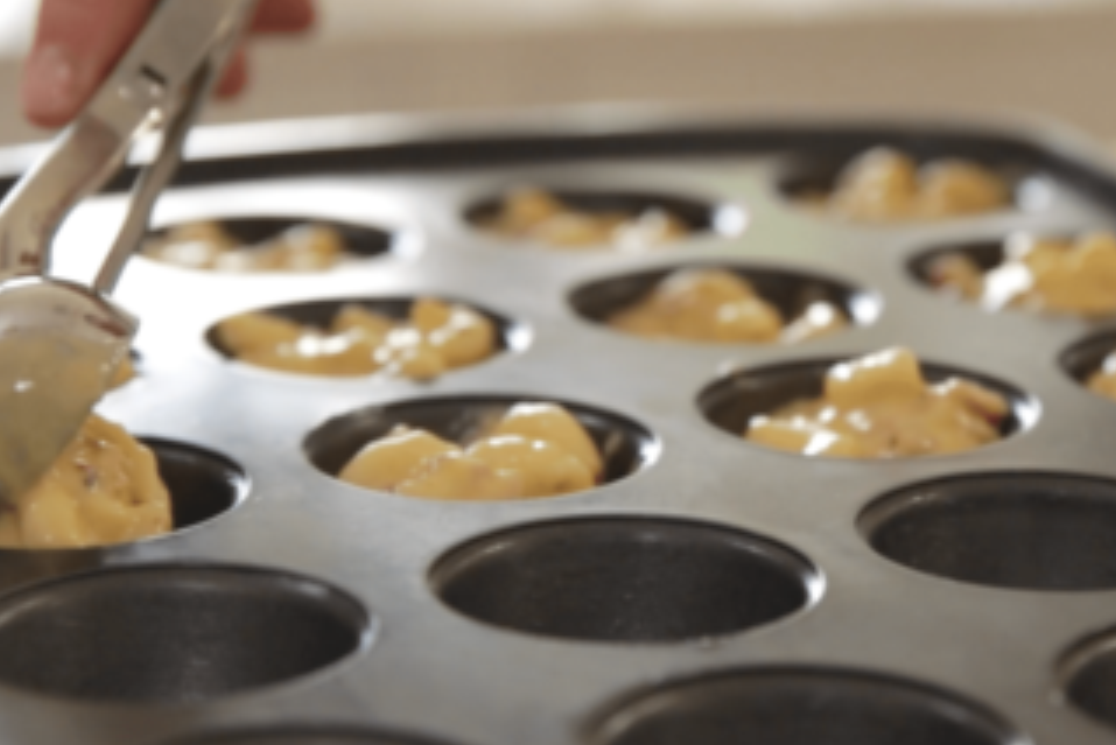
Input: What distance is the scoop handle from the camera at?
[1] 44.6 inches [2] 94.9 inches [3] 201.8 inches [4] 21.0 inches
Output: [4]
Input: Assess if the metal cookie scoop is at a larger distance from the camera than the yellow cheese batter at pixel (365,341).
[1] No [2] Yes
Output: [1]
Input: Is point (1089,201) further back in the scene than point (348,424)?
[1] No [2] Yes
Output: [2]
Input: What's the z-distance of point (57,145) from the camera?
[1] 20.6 inches [2] 14.2 inches
Output: [1]
Input: Find the depth of point (327,309).
[1] 15.4 inches [2] 23.2 inches
Output: [2]
